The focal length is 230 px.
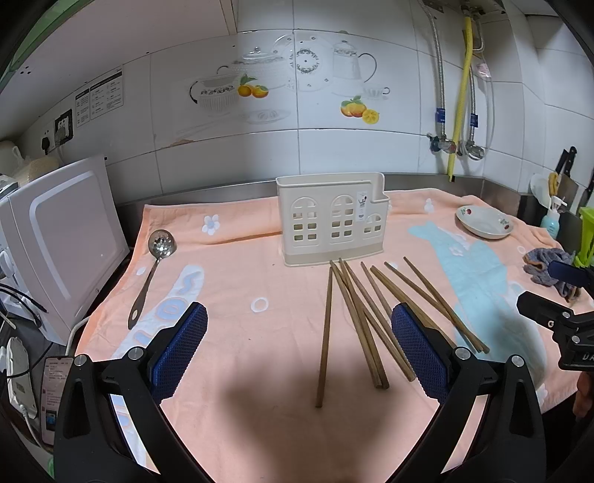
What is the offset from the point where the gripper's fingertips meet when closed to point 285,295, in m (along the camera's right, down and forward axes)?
(-0.020, 0.046, 0.196)

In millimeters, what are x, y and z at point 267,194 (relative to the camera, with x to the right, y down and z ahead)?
(-68, -100, 487)

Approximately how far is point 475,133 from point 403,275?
1.897ft

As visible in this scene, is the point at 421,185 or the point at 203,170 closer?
the point at 203,170

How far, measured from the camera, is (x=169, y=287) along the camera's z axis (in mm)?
347

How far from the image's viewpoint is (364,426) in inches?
5.97

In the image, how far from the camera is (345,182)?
0.334 m

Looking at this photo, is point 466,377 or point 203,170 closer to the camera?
point 466,377

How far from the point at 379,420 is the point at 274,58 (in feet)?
2.008

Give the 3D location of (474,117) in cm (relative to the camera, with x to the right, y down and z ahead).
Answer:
(51.0, -35.8, 44.6)

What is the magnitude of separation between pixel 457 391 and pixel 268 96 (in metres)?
0.522

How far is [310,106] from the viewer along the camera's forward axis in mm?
440

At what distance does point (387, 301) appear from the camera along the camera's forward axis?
11.97 inches

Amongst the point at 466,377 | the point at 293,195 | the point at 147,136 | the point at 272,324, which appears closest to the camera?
the point at 466,377

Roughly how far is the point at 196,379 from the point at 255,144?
445 millimetres

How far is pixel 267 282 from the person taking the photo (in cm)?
35.7

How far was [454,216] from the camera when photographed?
54.0 centimetres

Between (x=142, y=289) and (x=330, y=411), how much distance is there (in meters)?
0.357

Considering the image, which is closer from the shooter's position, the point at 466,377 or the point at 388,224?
the point at 466,377

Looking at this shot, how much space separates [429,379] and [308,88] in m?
0.522

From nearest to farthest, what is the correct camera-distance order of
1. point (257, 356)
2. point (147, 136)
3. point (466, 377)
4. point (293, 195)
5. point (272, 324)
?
point (466, 377) → point (257, 356) → point (272, 324) → point (293, 195) → point (147, 136)

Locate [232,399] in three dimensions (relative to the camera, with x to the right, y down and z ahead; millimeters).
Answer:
(-67, 159, 181)

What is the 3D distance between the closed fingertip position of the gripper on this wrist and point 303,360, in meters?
0.138

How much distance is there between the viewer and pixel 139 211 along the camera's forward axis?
1.455ft

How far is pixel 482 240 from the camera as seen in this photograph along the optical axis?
0.434m

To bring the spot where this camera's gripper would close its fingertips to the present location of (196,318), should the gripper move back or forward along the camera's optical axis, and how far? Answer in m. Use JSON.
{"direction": "back", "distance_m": 0.036}

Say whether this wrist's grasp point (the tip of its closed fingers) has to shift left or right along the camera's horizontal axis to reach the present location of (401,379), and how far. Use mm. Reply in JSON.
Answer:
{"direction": "right", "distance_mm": 108}
